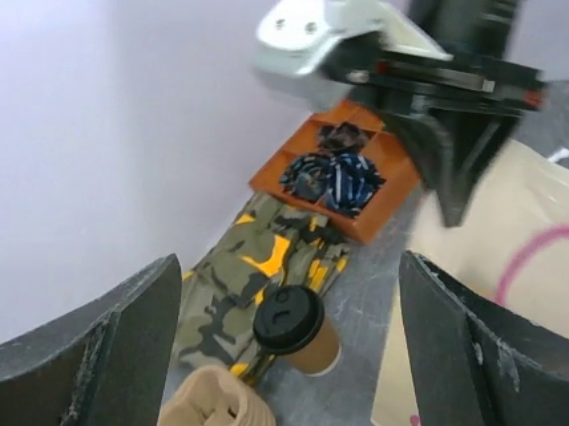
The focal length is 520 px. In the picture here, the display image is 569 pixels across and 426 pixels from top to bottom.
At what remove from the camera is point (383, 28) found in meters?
0.21

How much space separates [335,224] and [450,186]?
1.534ft

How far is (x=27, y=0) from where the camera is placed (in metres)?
0.67

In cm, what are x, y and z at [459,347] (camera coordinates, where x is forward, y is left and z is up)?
(9.6, -3.2, -2.5)

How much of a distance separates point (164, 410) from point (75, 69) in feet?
1.54

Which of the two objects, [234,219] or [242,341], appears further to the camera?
[234,219]

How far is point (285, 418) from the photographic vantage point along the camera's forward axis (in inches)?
24.58

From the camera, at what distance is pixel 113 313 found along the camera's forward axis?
0.10 m

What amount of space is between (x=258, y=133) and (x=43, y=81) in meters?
0.39

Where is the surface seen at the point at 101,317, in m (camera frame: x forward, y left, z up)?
(0.098, 0.034, -0.019)

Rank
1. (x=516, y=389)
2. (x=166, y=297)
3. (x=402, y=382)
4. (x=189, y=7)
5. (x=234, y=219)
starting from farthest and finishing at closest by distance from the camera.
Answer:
(x=234, y=219) → (x=189, y=7) → (x=402, y=382) → (x=166, y=297) → (x=516, y=389)

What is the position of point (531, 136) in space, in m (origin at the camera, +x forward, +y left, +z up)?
(0.738, -0.355, 0.111)

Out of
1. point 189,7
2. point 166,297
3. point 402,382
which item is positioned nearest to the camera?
point 166,297

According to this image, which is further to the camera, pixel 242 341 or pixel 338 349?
pixel 242 341

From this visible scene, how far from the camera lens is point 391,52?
22.7 centimetres

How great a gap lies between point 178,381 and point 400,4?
2.330 feet

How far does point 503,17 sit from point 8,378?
257mm

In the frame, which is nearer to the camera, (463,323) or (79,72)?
(463,323)

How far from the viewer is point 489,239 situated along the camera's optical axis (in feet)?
1.08

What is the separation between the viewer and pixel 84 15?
28.41 inches

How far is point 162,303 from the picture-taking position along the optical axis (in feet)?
0.43

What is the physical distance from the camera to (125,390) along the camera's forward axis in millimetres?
103

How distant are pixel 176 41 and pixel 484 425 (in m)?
0.83
